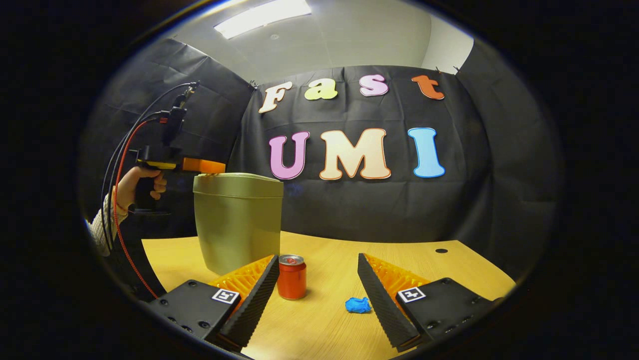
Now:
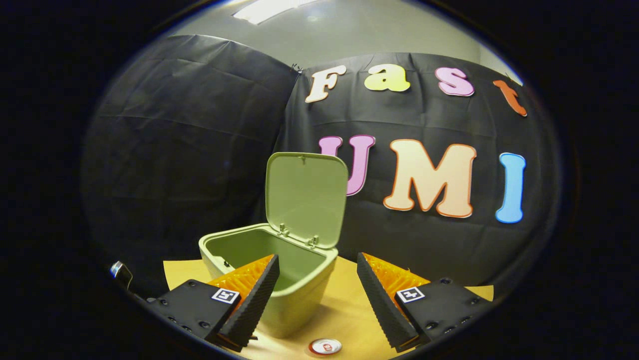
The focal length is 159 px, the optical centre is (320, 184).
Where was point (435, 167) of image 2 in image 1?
[354, 145]
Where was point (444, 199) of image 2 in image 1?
[364, 166]
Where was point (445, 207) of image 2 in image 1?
[366, 172]
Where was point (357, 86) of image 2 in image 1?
[299, 97]
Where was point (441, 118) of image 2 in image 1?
[358, 113]
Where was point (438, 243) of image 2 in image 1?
[370, 200]
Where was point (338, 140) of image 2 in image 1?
[284, 138]
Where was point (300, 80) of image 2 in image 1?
[255, 95]
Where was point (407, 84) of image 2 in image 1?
[335, 92]
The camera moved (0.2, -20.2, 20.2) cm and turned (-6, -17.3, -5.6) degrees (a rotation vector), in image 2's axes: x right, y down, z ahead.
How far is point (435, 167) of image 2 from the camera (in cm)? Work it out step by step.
In image 1: (354, 145)
Lens distortion: too large to triangulate
Estimated depth ≈ 47.4 cm
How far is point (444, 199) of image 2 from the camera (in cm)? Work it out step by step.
In image 1: (364, 166)
Lens distortion: too large to triangulate
Estimated depth ≈ 44.3 cm
